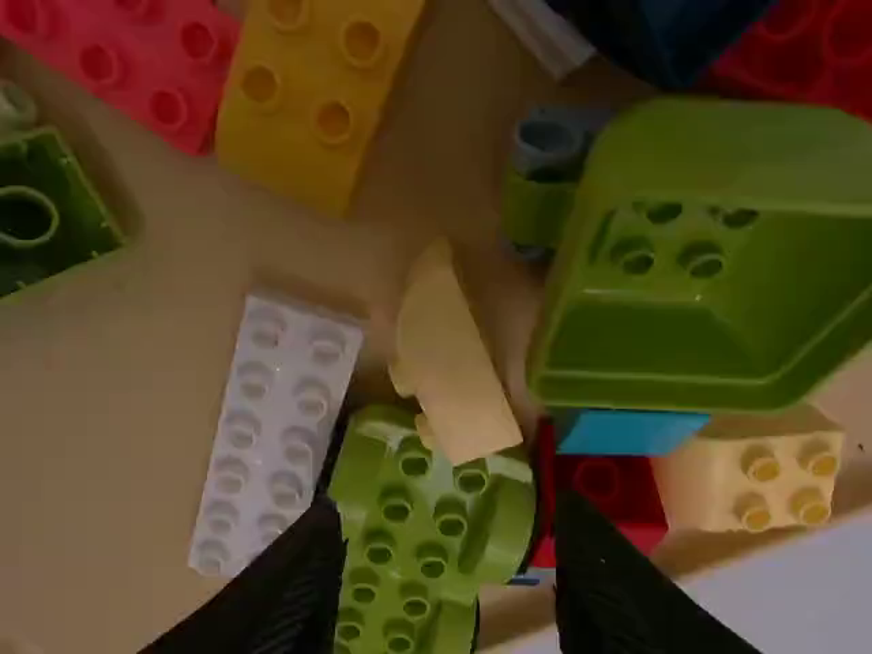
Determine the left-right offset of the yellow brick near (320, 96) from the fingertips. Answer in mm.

left: 27 millimeters

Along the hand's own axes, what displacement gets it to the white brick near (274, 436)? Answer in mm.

left: 50 millimeters, then down: 21 millimeters, then forward: 54 millimeters

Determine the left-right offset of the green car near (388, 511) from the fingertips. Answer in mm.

left: 17 millimeters

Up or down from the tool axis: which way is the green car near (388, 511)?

down

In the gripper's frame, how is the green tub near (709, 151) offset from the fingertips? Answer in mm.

right: 41 millimeters, then up: 62 millimeters, then forward: 17 millimeters

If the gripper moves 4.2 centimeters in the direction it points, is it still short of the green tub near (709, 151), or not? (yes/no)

no

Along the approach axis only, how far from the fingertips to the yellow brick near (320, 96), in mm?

52 millimeters

